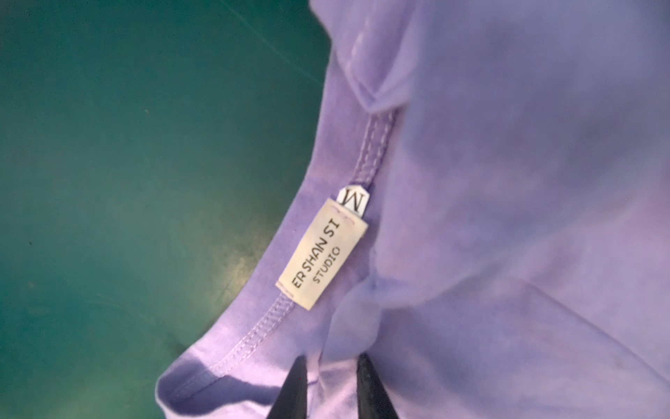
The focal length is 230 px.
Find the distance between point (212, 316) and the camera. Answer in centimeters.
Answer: Approximately 10.3 cm.
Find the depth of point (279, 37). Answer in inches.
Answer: Approximately 2.9 in.
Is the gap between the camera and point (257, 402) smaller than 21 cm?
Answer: Yes.
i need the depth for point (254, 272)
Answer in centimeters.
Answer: Approximately 9.3 cm.
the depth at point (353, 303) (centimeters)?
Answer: Approximately 8.3 cm.
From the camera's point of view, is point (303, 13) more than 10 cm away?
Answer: No.
